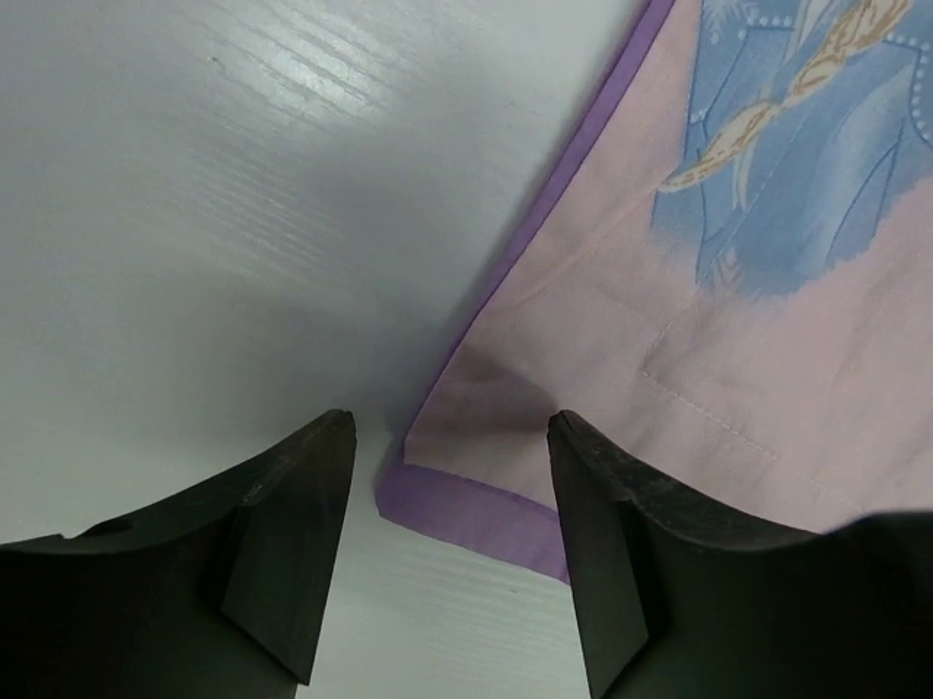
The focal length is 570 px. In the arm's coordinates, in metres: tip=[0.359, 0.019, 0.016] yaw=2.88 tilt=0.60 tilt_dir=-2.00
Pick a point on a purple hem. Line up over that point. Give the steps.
Purple hem: at (481, 517)
Where the gripper would land: (447, 415)
Error right in the image: about 0.009 m
Error up in the image: about -0.033 m
Image right, in the arm's axes = (cos(yaw), sin(yaw)) = (cos(2.88), sin(2.88)) = (-0.966, 0.259)
Image up, in the arm's axes = (-sin(yaw), cos(yaw)) = (-0.259, -0.966)
Move = error right * image right + error up * image up = 0.009 * (-0.966, 0.259) + (-0.033) * (-0.259, -0.966) = (0.000, 0.034) m
New position = tip + move = (0.359, 0.019) + (0.000, 0.034) = (0.359, 0.053) m
Length of the move = sqrt(0.000^2 + 0.034^2) = 0.034 m
Lined up to begin with (within 0.02 m)? 0.034 >= 0.02, so no
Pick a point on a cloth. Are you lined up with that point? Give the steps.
Cloth: at (720, 291)
Where the gripper would land: (447, 415)
Error right in the image: about 0.071 m
Error up in the image: about 0.032 m
Image right, in the arm's axes = (cos(yaw), sin(yaw)) = (cos(2.88), sin(2.88)) = (-0.966, 0.259)
Image up, in the arm's axes = (-sin(yaw), cos(yaw)) = (-0.259, -0.966)
Move = error right * image right + error up * image up = 0.071 * (-0.966, 0.259) + 0.032 * (-0.259, -0.966) = (-0.077, -0.013) m
New position = tip + move = (0.359, 0.019) + (-0.077, -0.013) = (0.282, 0.006) m
Length of the move = sqrt((-0.077)^2 + (-0.013)^2) = 0.078 m
Lined up (within 0.02 m)? 0.078 >= 0.02, so no
